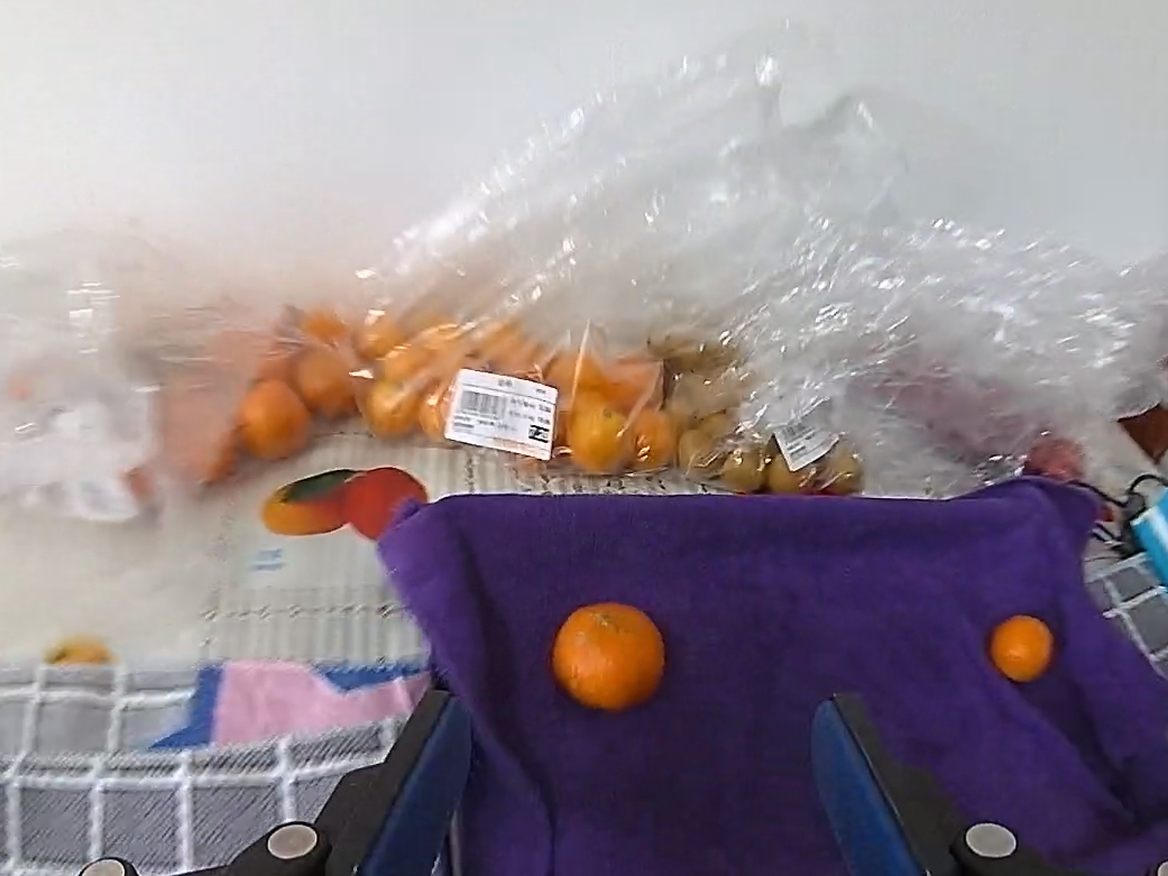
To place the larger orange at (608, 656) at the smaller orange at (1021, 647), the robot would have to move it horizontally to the right in the image.
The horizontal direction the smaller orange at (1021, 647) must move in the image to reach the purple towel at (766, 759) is left.
